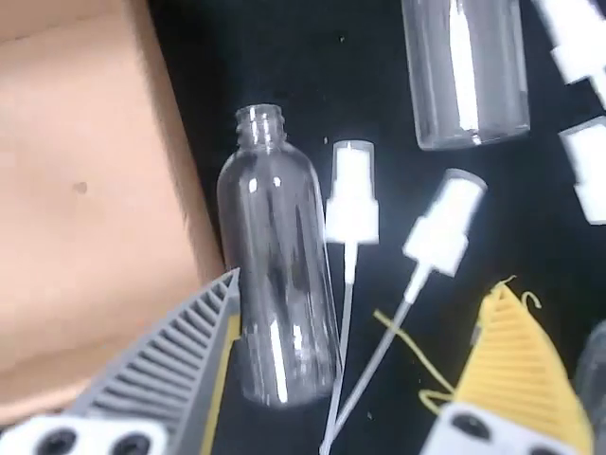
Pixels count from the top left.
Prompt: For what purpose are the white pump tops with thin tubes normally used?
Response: Spraying liquid from a bottle.

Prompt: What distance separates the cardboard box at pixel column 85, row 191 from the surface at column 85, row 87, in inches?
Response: roughly 1.9 in

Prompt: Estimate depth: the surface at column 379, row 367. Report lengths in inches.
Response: roughly 7.9 in

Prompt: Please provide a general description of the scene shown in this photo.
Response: Clear plastic bottles and white spray pumps with thin tubes lie on a dark surface. An open cardboard box is on the left side of the view. The two ribbed fingers of a gripper, one grey and one yellow, extend in from the bottom of the picture.

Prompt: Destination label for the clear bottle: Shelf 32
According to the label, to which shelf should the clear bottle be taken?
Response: Shelf 32.

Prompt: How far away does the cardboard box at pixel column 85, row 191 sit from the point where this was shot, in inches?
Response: roughly 8.1 in

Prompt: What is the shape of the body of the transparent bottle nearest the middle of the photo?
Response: It is cylindrical, with rounded shoulders leading to a narrow neck.

